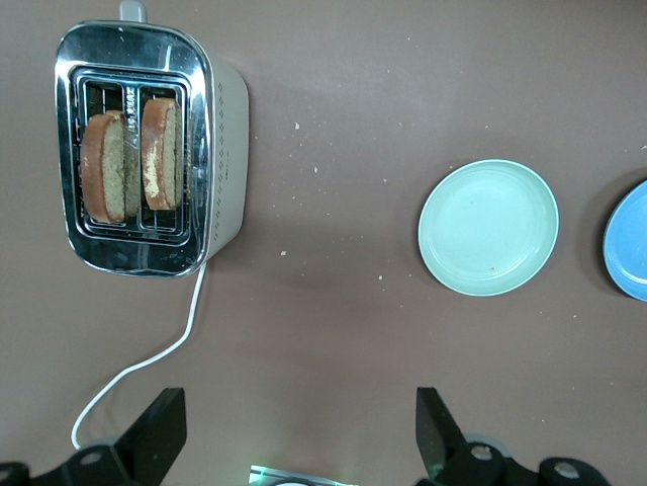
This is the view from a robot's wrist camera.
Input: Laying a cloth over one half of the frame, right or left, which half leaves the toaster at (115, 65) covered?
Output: left
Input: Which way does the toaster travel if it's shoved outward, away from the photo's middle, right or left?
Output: left
